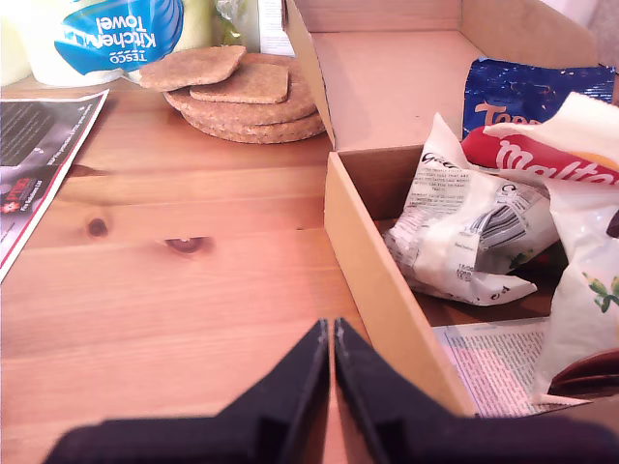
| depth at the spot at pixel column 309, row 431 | 4 inches |
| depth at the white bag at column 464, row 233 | 10 inches |
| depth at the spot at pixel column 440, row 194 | 11 inches |
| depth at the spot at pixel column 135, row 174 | 15 inches |
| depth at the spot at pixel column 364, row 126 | 13 inches |
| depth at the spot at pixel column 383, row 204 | 13 inches |
